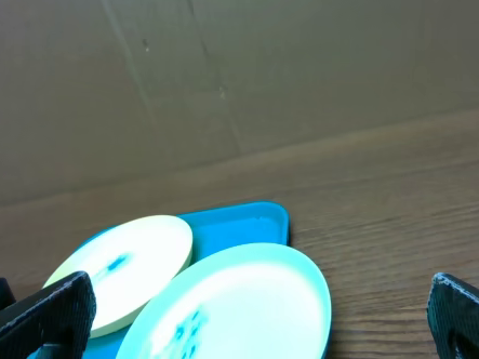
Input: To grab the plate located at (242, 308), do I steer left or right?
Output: left
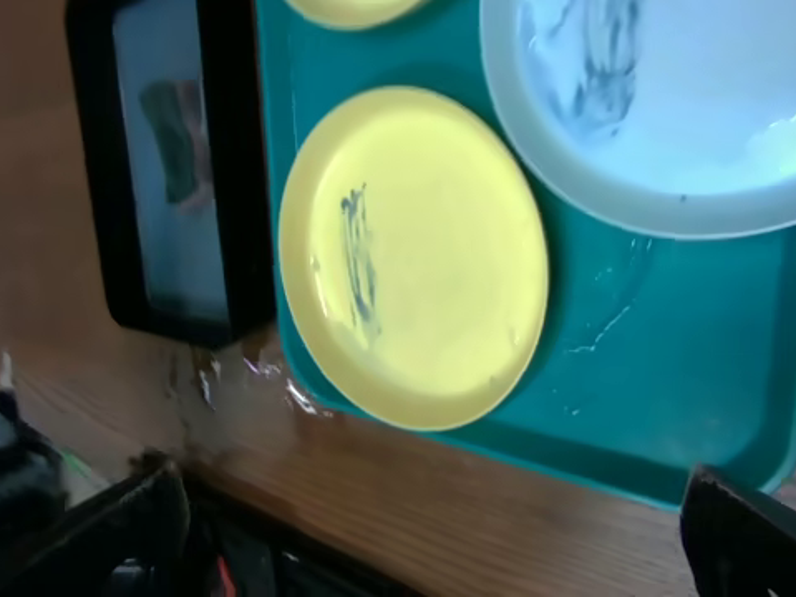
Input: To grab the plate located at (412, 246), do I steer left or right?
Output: left
